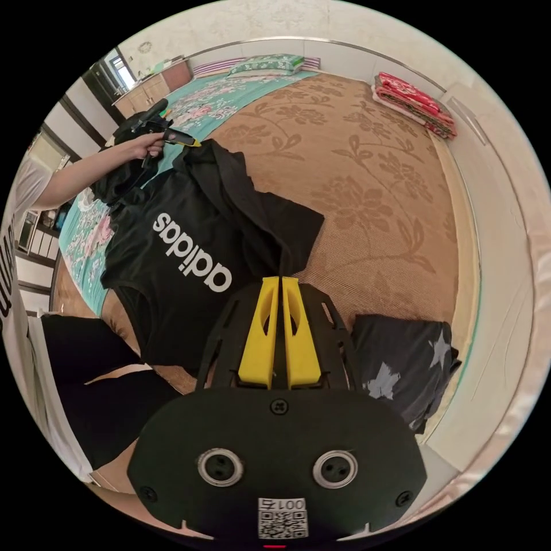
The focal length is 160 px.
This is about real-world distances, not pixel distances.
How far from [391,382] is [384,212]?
1.216ft

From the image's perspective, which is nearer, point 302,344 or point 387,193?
point 302,344

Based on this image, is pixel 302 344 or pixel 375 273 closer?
pixel 302 344

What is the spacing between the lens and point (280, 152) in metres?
0.369

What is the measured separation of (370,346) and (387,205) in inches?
13.48

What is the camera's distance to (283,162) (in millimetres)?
362

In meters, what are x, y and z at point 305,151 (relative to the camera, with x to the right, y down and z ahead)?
(0.079, -0.364, 0.363)

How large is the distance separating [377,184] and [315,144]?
213 millimetres

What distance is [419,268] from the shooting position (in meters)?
0.291

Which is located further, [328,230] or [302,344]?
[328,230]

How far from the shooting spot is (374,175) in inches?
13.39

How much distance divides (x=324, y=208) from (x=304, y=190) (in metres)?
0.067

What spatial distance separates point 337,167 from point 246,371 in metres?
0.482

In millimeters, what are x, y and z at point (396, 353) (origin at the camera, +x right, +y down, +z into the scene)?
(202, 122, 209)

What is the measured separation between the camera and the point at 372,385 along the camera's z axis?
0.663 feet

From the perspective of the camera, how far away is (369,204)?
13.02 inches

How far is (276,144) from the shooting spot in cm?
37.5

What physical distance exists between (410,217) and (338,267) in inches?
10.30

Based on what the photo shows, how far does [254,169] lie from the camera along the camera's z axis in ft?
1.199

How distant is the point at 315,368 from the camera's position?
0.204 feet

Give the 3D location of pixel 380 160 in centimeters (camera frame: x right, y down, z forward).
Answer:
(31.7, -36.6, 34.5)
